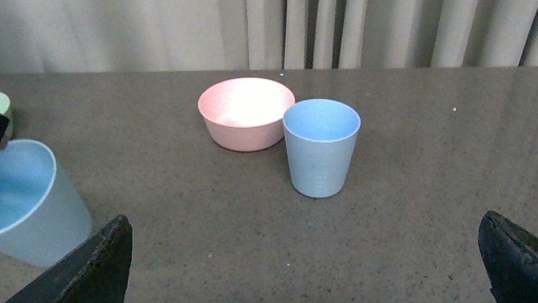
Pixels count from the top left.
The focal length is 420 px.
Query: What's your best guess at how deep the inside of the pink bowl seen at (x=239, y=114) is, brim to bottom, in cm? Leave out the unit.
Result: 4.1
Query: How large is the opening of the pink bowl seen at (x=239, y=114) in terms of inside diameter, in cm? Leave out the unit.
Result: 11.3
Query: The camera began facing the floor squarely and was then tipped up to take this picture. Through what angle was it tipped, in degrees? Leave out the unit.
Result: 54
